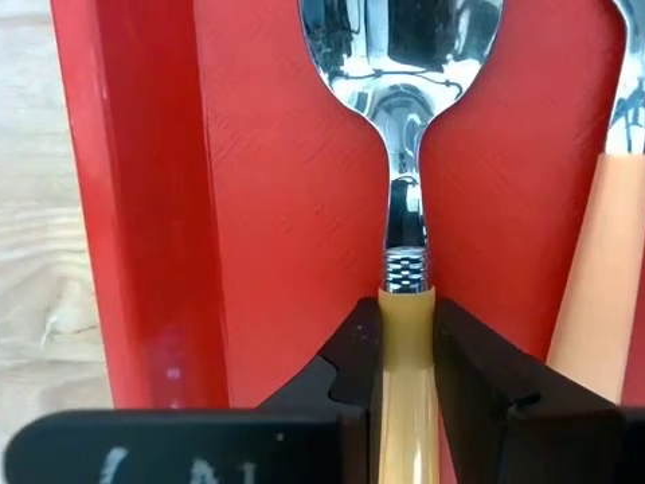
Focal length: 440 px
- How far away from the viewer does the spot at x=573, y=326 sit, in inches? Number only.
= 4.0
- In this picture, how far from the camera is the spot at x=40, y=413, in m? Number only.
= 0.153
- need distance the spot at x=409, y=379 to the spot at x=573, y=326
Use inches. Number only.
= 1.7
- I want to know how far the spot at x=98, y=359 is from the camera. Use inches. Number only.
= 5.7
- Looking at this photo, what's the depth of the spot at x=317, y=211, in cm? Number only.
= 11.9
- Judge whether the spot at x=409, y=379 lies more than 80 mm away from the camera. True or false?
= true
